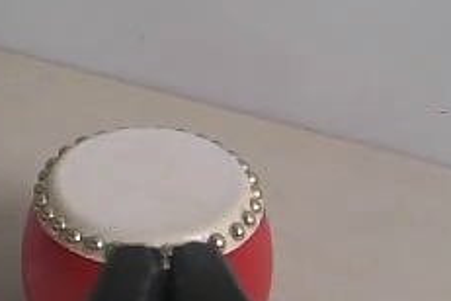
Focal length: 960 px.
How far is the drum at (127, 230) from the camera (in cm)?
51.1
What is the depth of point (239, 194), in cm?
51.3
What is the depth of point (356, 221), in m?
0.657
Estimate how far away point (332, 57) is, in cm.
74.1
